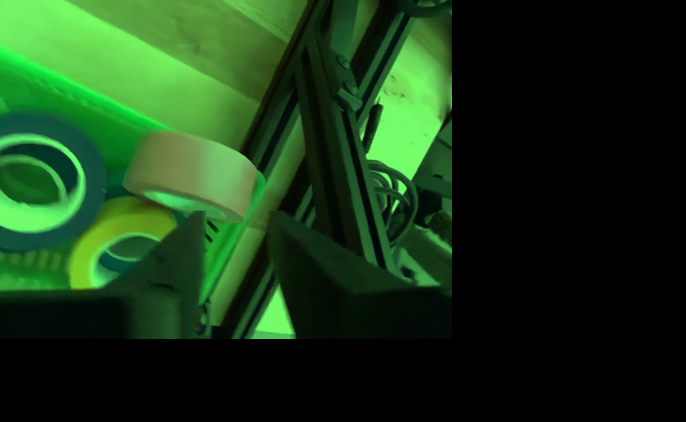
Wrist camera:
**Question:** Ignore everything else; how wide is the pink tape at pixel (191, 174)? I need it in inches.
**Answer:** 2.1

